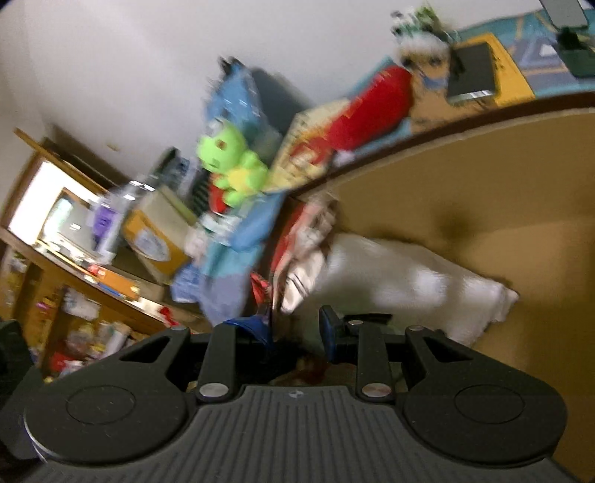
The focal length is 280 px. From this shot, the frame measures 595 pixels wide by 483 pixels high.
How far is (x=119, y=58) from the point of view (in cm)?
57.7

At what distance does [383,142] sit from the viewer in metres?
0.359

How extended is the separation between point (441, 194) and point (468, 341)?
0.105 m

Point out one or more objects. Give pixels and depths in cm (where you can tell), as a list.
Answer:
- white plush (409,282): 16.4 cm
- wooden shelf (53,265)
- box (501,193): 15.4 cm

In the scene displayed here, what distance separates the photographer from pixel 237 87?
51.3cm

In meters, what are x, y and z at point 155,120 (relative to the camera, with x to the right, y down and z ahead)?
(-0.526, -0.454, 0.851)

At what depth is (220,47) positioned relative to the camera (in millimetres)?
508

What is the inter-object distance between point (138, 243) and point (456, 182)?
2.246ft

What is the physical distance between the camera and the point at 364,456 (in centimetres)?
4.0

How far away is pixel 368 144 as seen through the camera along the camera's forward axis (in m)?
0.383

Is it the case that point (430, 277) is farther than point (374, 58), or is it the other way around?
point (374, 58)

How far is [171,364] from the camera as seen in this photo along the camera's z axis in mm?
69

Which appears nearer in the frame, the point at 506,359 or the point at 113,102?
the point at 506,359

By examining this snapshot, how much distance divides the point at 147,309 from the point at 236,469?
253.3 cm

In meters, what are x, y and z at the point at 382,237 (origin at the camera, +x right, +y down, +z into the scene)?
(0.073, -0.006, 0.234)

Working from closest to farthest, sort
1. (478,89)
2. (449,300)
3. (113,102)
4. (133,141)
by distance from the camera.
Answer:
(449,300) < (478,89) < (113,102) < (133,141)

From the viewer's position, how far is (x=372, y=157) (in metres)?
0.183

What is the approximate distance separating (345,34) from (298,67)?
0.459 ft
